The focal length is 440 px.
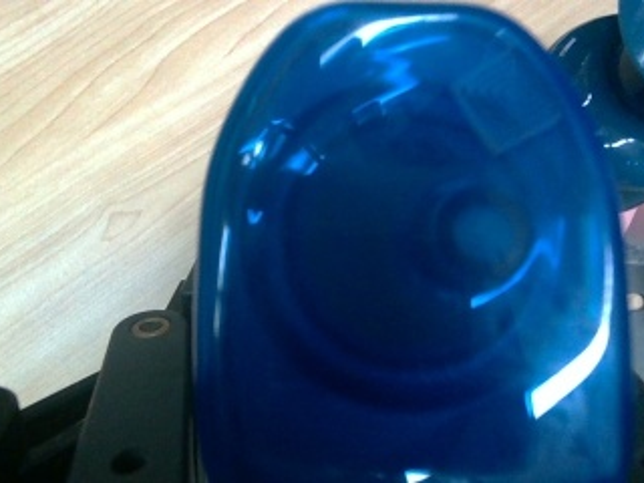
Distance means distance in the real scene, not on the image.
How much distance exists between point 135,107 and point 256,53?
0.227 feet

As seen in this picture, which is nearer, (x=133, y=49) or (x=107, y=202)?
(x=107, y=202)

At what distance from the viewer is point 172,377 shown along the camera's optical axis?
65 millimetres

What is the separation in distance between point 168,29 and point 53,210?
0.11 meters

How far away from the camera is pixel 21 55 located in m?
0.22

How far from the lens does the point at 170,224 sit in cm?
20.2

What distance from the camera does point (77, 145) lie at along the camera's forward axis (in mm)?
207

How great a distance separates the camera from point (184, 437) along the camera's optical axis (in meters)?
0.05

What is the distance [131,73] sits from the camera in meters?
0.22

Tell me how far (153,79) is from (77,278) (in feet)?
0.35

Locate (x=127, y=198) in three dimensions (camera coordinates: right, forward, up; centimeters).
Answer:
(-9.3, 20.3, 2.1)

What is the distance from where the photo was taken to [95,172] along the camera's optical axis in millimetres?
204

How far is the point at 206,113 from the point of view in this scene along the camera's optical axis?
21.8 cm

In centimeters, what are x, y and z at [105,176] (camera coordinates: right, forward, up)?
(-10.5, 20.4, 3.2)

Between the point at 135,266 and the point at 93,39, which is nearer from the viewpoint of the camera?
the point at 135,266

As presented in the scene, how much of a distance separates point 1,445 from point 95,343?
0.15 meters

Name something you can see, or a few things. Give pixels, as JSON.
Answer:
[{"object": "blue cap", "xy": [407, 250]}]

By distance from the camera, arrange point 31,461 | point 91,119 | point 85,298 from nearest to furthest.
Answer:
point 31,461 < point 85,298 < point 91,119
